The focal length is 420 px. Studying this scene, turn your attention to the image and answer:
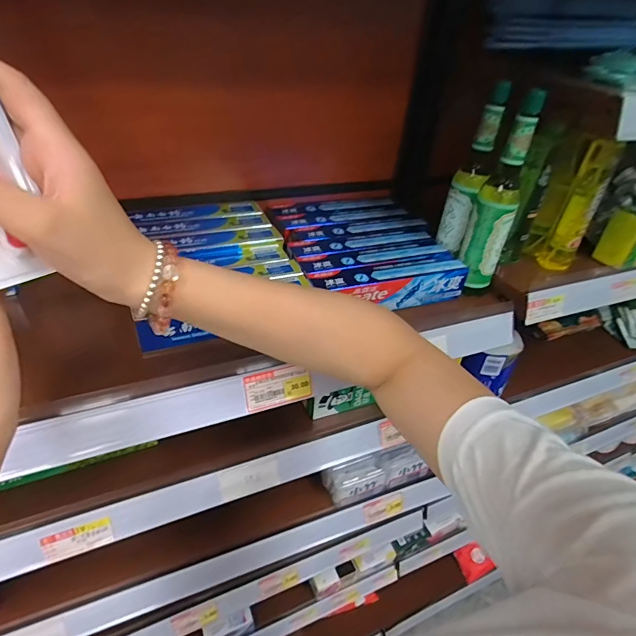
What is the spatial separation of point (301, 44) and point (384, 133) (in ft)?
0.565

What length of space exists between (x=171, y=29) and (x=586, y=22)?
0.512 meters

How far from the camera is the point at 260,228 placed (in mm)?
552

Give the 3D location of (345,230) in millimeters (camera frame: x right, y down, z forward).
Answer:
(38, -123, 585)

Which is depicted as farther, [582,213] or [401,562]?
[401,562]

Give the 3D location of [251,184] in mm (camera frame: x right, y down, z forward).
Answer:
(-99, -197, 620)

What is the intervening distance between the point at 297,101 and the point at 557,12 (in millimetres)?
344

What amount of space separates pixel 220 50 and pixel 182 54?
0.150ft

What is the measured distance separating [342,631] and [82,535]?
1.076 metres

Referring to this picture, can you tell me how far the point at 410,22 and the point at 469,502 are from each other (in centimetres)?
55.5

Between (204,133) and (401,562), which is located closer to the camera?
(204,133)

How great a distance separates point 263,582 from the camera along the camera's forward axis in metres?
0.726

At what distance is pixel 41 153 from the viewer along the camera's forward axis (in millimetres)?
214

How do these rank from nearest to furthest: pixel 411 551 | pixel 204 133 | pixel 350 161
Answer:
pixel 204 133 → pixel 350 161 → pixel 411 551

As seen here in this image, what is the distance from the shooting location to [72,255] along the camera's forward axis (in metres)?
0.214

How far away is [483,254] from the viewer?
0.524m

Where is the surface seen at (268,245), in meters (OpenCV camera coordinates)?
(-0.062, -0.092, 0.529)

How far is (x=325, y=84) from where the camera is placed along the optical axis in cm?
56.2

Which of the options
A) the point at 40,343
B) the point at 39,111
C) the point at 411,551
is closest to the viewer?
the point at 39,111

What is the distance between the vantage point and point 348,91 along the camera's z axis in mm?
574

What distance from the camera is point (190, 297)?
0.260 meters

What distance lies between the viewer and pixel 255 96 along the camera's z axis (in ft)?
1.816

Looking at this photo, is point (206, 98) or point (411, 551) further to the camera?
point (411, 551)
